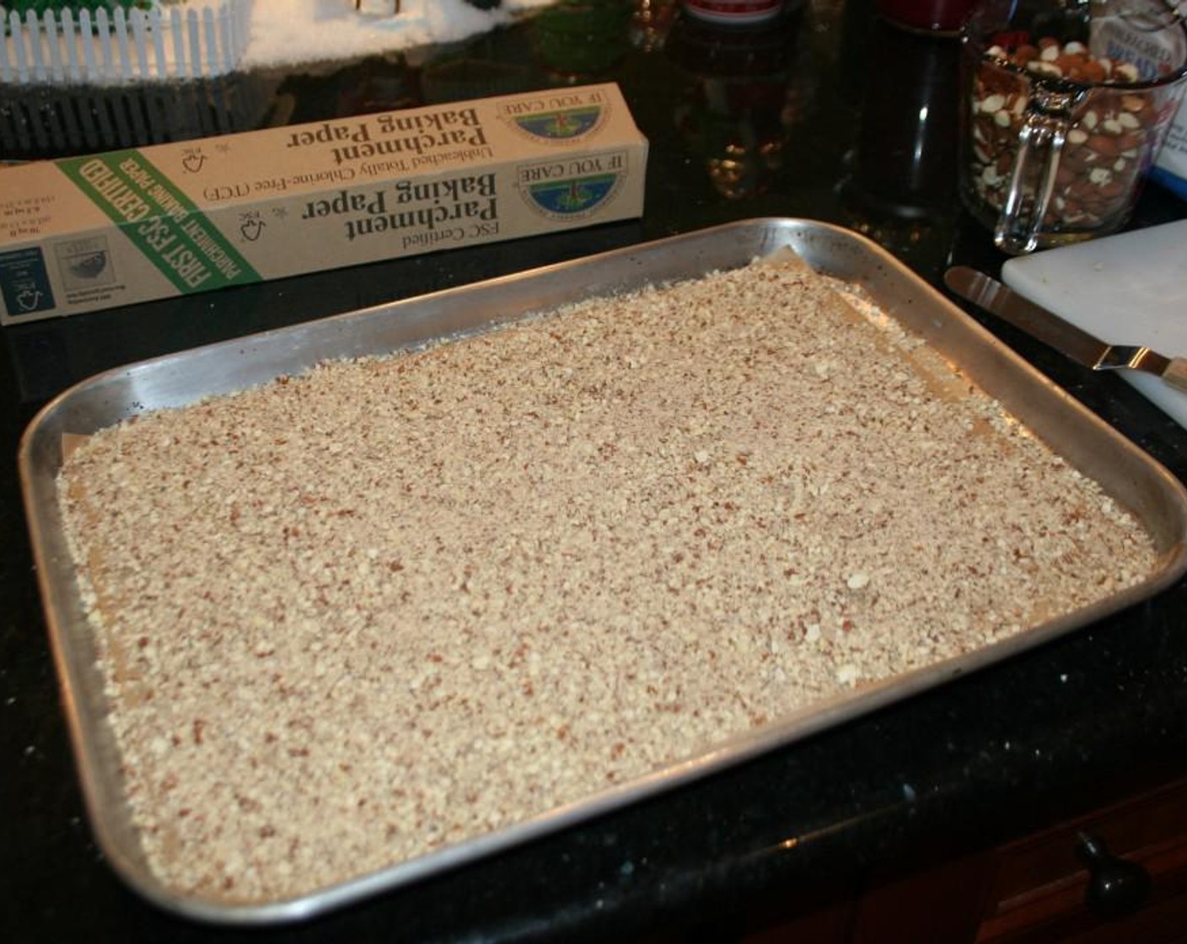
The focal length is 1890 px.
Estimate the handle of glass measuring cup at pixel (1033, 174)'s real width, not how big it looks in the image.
roughly 21 millimetres

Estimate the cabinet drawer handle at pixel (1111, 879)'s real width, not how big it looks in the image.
roughly 26 millimetres

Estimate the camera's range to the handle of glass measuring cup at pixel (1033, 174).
roughly 869 millimetres

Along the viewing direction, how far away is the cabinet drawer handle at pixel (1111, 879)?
roughly 780 millimetres

